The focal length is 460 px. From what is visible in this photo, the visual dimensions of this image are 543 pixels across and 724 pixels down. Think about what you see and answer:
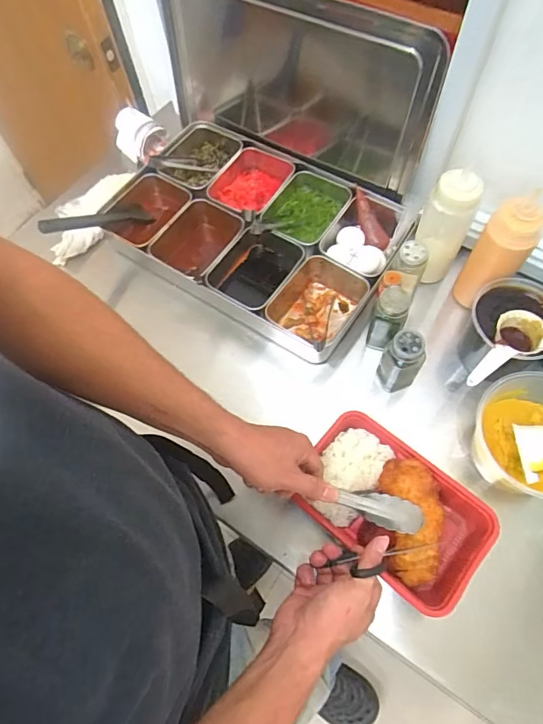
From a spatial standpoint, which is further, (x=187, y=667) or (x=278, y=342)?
(x=278, y=342)

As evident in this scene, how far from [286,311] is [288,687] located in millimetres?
461

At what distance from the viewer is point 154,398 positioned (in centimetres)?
40.7

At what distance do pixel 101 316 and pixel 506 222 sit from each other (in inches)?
18.26

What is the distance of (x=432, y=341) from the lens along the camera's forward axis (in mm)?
713

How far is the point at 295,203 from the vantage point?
2.405ft

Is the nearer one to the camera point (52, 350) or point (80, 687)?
point (80, 687)

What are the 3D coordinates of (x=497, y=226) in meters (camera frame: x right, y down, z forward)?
(0.270, -0.162, 0.555)

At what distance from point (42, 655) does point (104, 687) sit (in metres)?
0.045

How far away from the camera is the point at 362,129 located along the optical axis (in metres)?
0.796

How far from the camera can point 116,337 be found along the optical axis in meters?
0.388

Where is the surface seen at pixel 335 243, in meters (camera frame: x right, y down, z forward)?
(0.094, -0.173, 0.681)

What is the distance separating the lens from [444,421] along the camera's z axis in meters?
0.672

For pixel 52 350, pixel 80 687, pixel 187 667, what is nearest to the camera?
pixel 80 687

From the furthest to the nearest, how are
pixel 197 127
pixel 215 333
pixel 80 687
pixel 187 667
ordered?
pixel 197 127 > pixel 215 333 > pixel 187 667 > pixel 80 687

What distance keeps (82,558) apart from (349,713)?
3.643ft

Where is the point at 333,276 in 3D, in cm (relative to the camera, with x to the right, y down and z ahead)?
(9.1, -12.6, 68.5)

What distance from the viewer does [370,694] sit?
1.095m

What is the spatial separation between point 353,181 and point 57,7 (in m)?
0.664

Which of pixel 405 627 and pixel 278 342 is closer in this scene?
pixel 405 627

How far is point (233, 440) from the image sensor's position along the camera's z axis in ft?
1.427

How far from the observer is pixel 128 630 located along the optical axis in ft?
0.799

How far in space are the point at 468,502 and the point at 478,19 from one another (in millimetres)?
542
